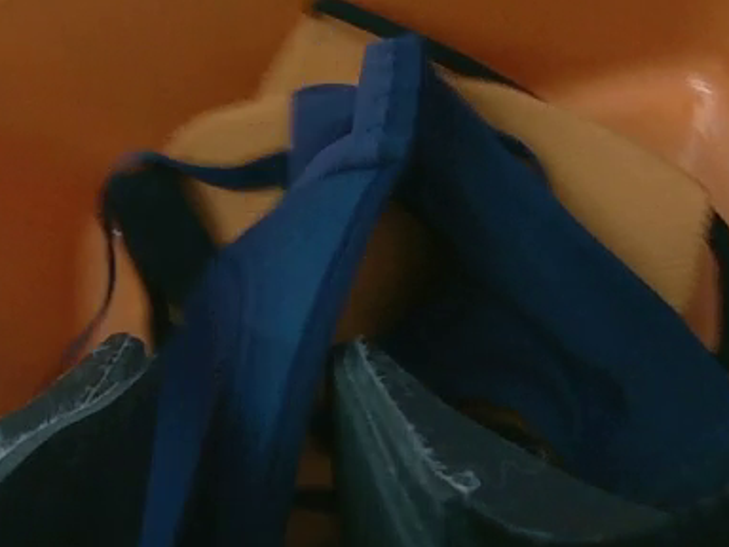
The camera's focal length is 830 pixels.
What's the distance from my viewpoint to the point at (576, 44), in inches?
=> Somewhere near 9.8 in.
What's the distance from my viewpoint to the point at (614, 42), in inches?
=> Somewhere near 9.8 in.
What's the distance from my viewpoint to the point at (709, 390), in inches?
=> Somewhere near 7.4 in.
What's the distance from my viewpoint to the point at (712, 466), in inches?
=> Somewhere near 7.4 in.
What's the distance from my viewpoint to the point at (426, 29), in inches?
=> Somewhere near 9.4 in.
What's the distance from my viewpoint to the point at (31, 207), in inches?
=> Somewhere near 10.5 in.
